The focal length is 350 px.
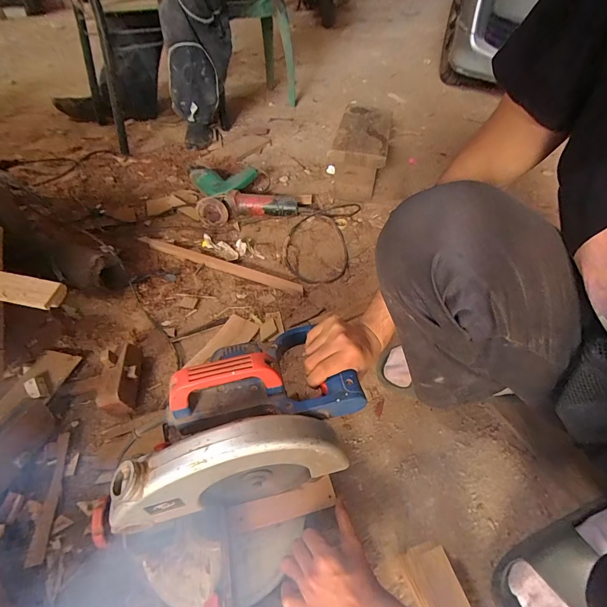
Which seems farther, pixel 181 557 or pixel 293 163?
pixel 293 163

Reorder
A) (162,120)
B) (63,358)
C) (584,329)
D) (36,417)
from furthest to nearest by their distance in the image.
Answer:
(162,120)
(63,358)
(36,417)
(584,329)

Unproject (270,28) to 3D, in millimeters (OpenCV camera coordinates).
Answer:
(-159, -1310, 1684)

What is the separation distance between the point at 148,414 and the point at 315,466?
0.353m

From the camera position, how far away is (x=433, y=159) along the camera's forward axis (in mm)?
1265

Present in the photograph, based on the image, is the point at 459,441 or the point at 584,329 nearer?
the point at 584,329

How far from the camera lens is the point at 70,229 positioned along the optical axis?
38.21 inches

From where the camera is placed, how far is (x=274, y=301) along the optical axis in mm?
822

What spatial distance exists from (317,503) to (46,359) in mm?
590

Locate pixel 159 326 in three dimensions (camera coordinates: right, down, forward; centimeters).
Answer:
(-31.4, 5.1, 77.2)

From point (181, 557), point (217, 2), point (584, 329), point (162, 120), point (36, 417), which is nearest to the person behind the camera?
point (584, 329)

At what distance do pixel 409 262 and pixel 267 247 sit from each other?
2.276 ft

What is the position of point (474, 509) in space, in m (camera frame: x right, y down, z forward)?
(0.257, 0.308, 0.528)

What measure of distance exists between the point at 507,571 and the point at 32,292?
68.3cm

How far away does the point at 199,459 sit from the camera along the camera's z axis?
34.9cm

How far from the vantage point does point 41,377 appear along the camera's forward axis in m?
0.669

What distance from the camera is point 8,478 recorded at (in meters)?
0.529

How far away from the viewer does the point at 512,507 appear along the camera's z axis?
528mm

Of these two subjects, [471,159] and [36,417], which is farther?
[36,417]

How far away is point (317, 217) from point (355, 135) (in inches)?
11.18

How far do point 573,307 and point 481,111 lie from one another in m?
1.573

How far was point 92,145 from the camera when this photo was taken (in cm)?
136.2

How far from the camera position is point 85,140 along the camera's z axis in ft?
4.610
